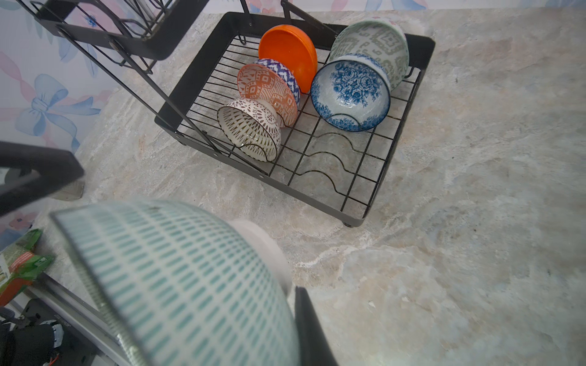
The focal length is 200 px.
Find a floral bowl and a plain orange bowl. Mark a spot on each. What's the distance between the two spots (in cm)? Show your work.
Floral bowl: pixel (351, 90), depth ≈ 34.2 cm
Plain orange bowl: pixel (285, 44), depth ≈ 35.0 cm
Offset in the image plane ≈ 13.3 cm
Depth offset = 35.0 - 34.2 = 0.8 cm
Straight-line distance = sqrt(offset in the image plane^2 + depth offset^2) = sqrt(13.3^2 + 0.8^2) = 13.3 cm
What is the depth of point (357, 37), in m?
0.32
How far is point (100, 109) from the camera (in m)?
0.62
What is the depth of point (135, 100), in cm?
53.4
